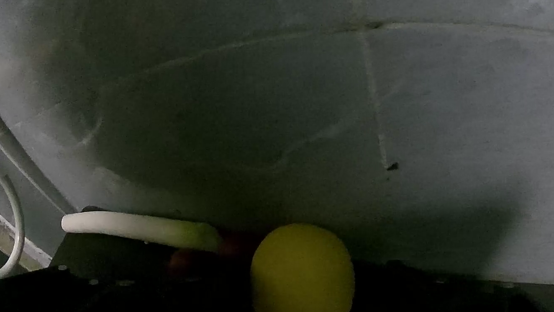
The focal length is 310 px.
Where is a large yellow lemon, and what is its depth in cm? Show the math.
Position in the image: (302, 266)
Endpoints: (252, 285), (354, 285)
Size in pixels = 354 - 252 = 102 px
Physical size: about 4.9 cm
Distance from the camera = focal length * physical size / size in pixels = 310 * 4.9 / 102 = 14.9 cm
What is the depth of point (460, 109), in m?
0.088
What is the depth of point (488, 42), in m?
0.067
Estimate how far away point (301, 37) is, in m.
0.086
